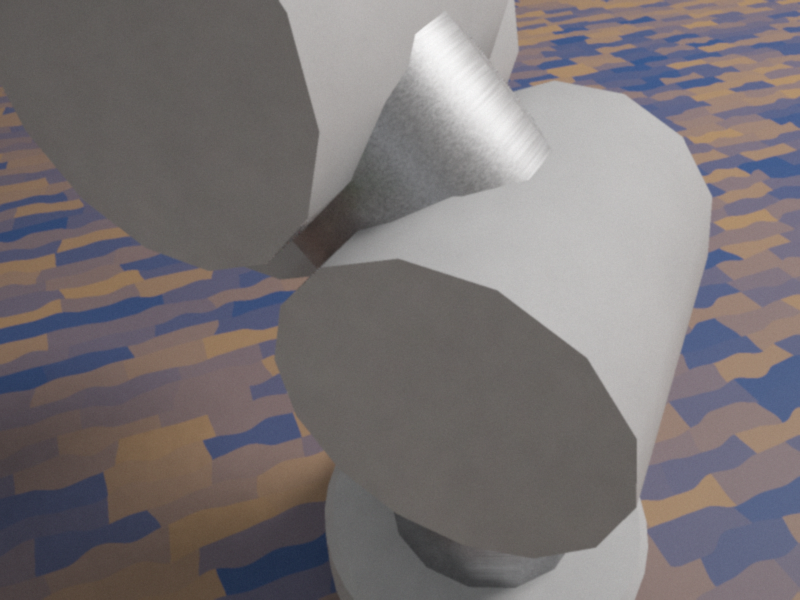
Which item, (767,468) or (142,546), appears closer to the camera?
(142,546)

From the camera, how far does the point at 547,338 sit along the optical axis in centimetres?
14.6

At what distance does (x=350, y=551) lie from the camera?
27.9 centimetres

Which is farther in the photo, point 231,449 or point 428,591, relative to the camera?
point 231,449

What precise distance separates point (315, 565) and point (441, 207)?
21.0 centimetres

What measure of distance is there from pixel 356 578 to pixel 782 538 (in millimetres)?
209

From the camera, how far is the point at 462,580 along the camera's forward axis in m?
0.27

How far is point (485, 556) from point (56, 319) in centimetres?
33.6

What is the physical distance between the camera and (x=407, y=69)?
0.561 feet

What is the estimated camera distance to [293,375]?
203mm

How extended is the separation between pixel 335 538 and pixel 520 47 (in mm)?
716

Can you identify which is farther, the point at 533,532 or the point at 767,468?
the point at 767,468

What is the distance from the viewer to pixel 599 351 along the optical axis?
0.15m

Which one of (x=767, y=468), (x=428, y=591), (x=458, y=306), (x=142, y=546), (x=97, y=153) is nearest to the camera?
(x=458, y=306)

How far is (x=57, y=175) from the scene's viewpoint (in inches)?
23.30

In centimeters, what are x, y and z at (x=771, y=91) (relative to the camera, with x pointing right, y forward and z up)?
(40.8, 72.9, 22.9)

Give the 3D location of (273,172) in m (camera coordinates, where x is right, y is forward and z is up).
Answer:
(-0.030, 0.156, 0.030)

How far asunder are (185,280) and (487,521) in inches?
13.37

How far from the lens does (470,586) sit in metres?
0.27

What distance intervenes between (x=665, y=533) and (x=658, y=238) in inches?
7.73

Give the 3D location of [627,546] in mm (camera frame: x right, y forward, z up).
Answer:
(96, 280, -104)

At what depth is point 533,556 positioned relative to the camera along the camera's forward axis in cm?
19.9

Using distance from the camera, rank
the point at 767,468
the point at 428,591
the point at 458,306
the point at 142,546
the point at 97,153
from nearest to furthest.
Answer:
the point at 458,306 < the point at 97,153 < the point at 428,591 < the point at 142,546 < the point at 767,468
